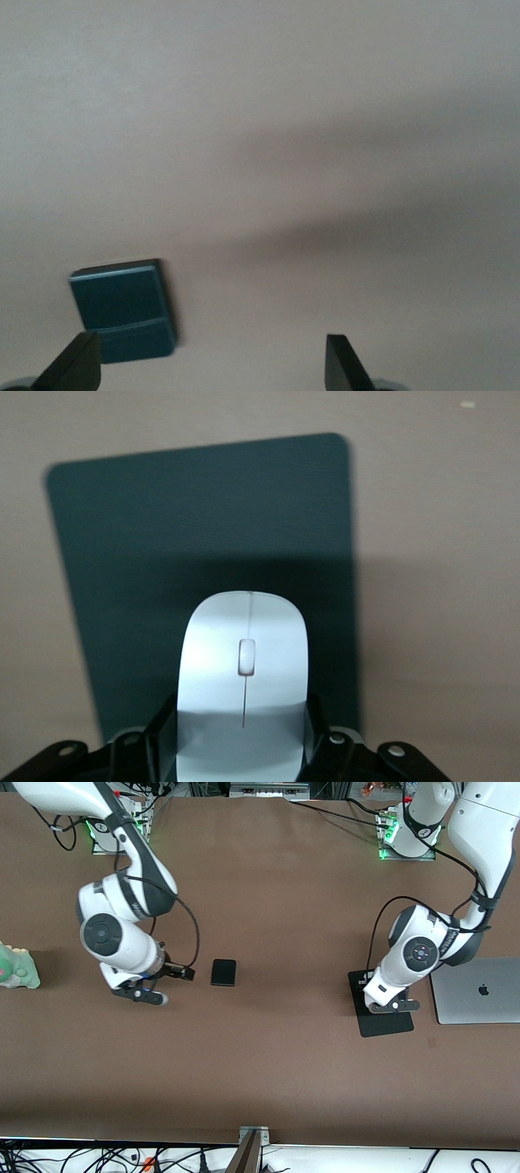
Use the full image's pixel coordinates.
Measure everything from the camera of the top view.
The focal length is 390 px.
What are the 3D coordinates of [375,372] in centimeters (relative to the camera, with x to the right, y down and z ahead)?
(10.0, 15.4, 33.4)

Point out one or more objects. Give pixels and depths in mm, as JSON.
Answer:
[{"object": "phone", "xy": [124, 308], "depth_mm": 298}]

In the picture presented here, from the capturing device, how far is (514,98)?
0.915 ft

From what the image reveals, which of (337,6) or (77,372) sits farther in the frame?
(337,6)

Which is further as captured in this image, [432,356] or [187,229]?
[432,356]

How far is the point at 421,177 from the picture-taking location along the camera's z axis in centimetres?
29.2

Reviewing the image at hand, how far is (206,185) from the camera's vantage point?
0.957 feet

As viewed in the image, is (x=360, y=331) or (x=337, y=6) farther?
(x=360, y=331)

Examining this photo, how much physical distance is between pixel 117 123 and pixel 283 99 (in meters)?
0.122

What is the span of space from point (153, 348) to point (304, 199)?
17.1 cm

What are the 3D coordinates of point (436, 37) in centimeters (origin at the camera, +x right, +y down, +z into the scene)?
(12.0, -10.7, 26.8)

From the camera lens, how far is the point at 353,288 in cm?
31.4

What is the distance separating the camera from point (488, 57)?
0.272m

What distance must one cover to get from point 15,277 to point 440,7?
0.380m

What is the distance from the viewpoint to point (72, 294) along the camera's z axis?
31.3cm

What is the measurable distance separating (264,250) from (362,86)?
0.466 feet

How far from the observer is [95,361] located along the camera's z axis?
0.145 m

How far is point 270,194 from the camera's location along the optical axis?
0.294 m
